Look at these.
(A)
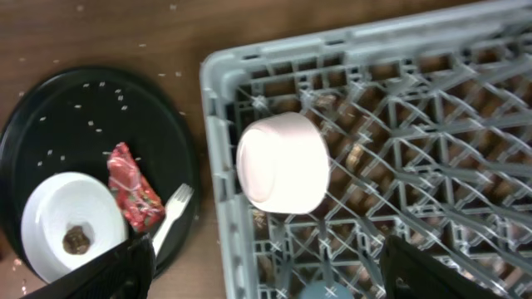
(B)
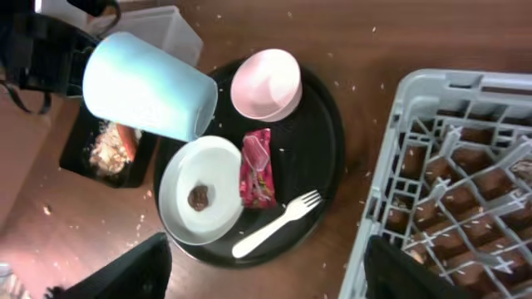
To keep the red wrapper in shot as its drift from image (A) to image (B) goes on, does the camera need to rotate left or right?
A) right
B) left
A) right
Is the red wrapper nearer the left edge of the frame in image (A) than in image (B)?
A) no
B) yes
B) yes
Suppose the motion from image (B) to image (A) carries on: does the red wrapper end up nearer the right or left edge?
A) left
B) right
A) left
